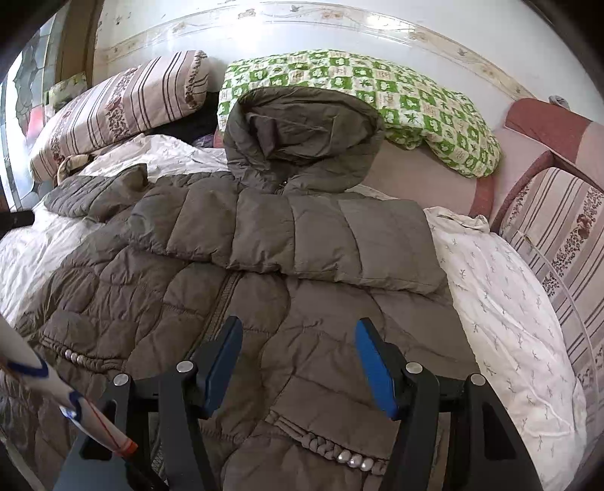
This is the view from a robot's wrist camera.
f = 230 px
Depth difference? the spot at pixel x=465, y=243 vs. the spot at pixel x=264, y=411.
(A) 405 millimetres
(B) 270 millimetres
(B) 270 millimetres
is the spot at pixel x=371, y=364 nearer to camera compared to the spot at pixel x=366, y=435
(A) No
(B) Yes
(B) Yes
Distance of the spot at pixel x=352, y=141 from the lens?
(A) 346 millimetres
(B) 576 millimetres
(A) 346 millimetres
I want to know how far the spot at pixel x=234, y=326 is from the camera.
(A) 211 millimetres
(B) 106 millimetres
(C) 54 millimetres
(D) 27 millimetres
(B) 106 millimetres
